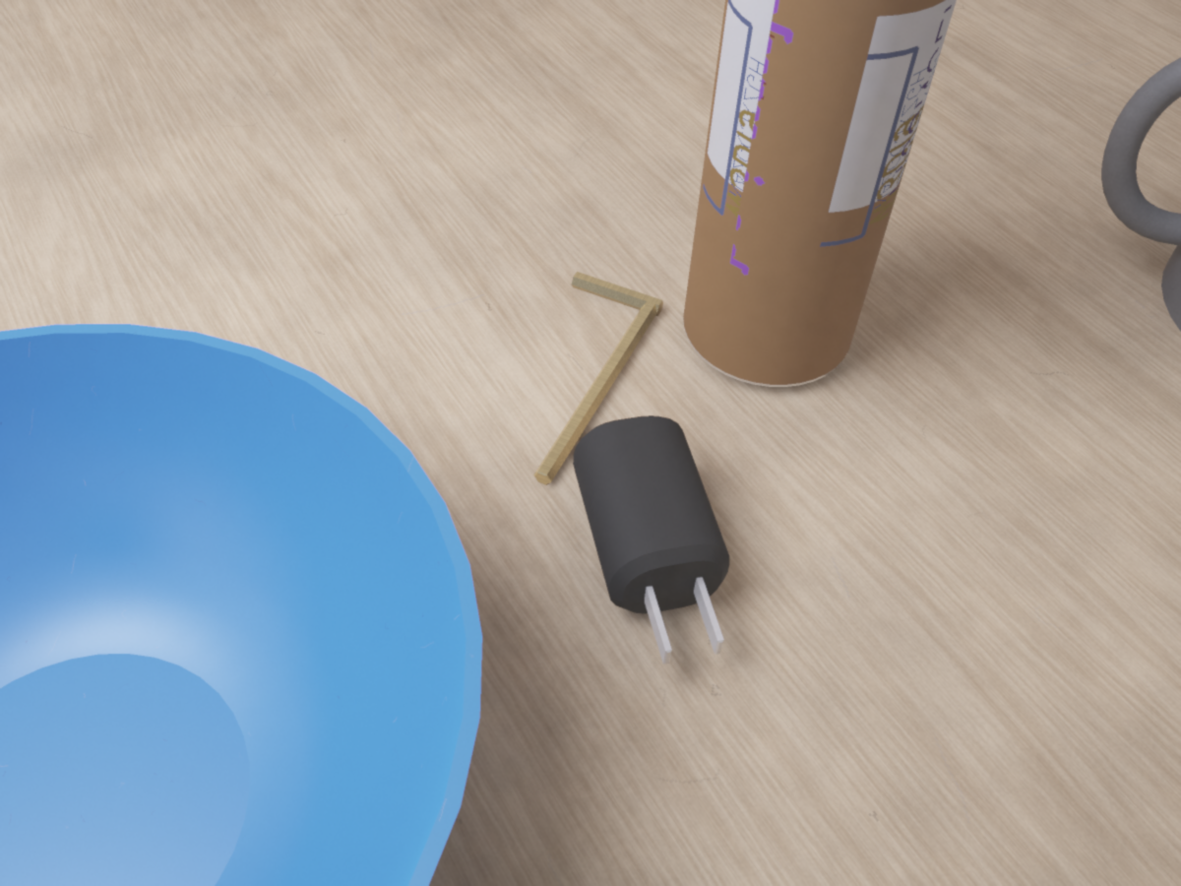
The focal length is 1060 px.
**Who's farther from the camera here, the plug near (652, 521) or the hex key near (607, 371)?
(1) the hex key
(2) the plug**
(1) the hex key

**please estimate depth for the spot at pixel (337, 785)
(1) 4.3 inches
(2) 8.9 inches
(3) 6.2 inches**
(2) 8.9 inches

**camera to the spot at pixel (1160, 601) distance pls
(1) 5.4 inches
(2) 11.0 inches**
(2) 11.0 inches

